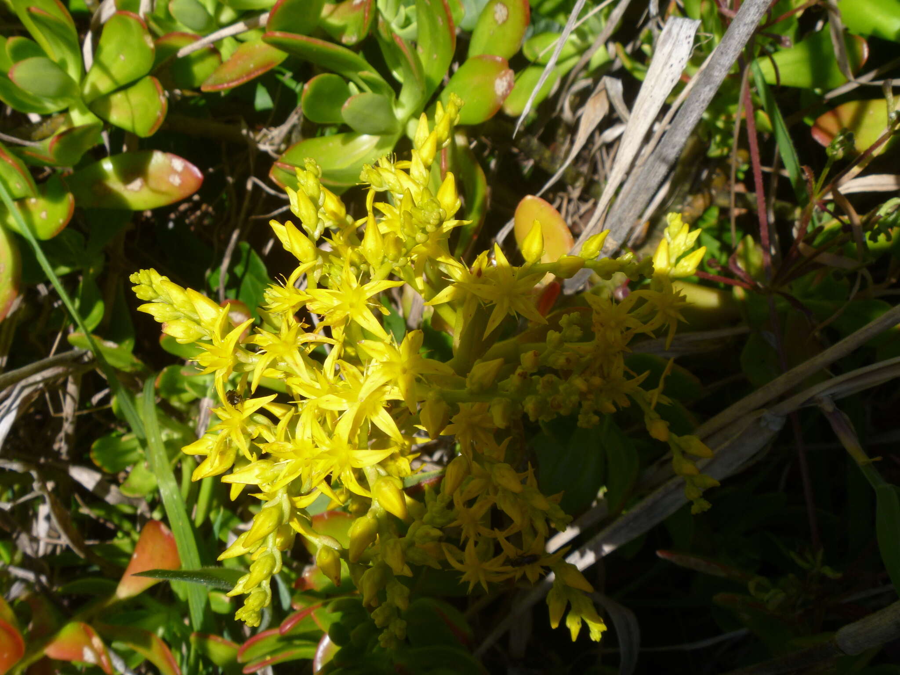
Query: What gripper opening do I need for the fleshy green leaf near 134,181?
Result: 0.4 inches
Query: Before I go further, how long is the yellow flower near 350,303?
Result: 0.5 inches
Query: Could you estimate how far the green grass blade near 173,505 is from the camera?
1: 9.2 inches
2: 14.1 inches
3: 6.0 inches
4: 3.9 inches
Result: 3
Query: How far is the yellow flower near 350,303 from me, looking through this camera?
1: 4.8 inches
2: 1.2 inches
3: 0.6 inches
4: 2.4 inches
Result: 1
